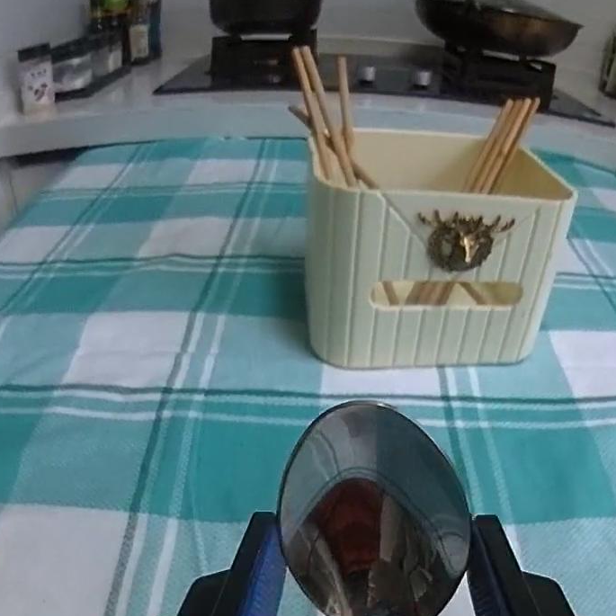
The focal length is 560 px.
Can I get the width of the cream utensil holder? Best guess: 151 mm.
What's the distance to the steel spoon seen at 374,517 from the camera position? Roughly 108 mm.
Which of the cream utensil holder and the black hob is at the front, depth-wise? The nearer one is the cream utensil holder.
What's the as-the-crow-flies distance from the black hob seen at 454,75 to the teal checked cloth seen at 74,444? It's about 896 mm.
